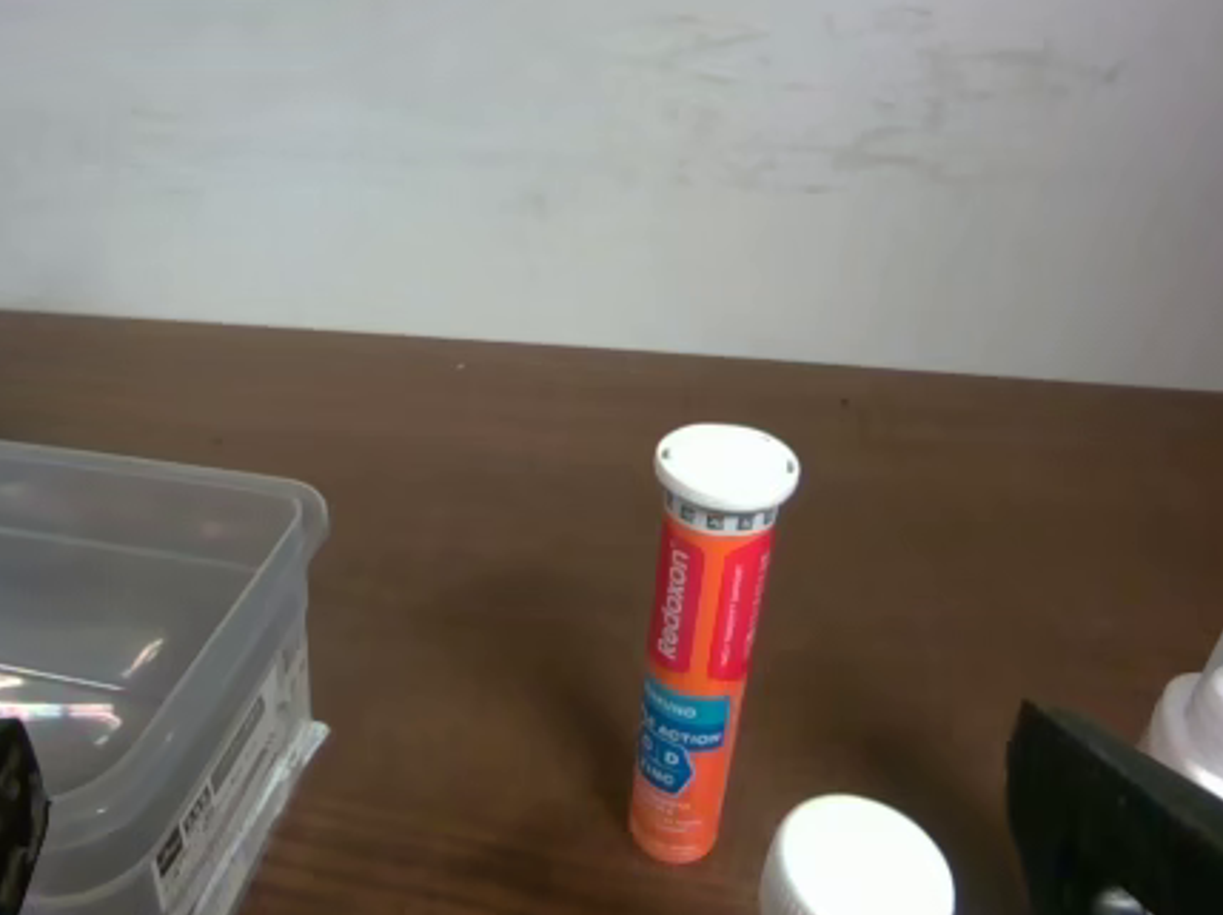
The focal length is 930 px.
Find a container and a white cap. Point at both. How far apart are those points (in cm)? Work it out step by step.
Container: at (728, 471), depth ≈ 21.9 cm
White cap: at (853, 873), depth ≈ 15.1 cm
Difference in the image plane ≈ 6.3 cm
Depth difference = 21.9 - 15.1 = 6.8 cm
Distance = sqrt(difference in the image plane^2 + depth difference^2) = sqrt(6.3^2 + 6.8^2) = 9.3 cm
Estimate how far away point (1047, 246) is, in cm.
53.6
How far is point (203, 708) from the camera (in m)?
0.212
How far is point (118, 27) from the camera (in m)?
0.566
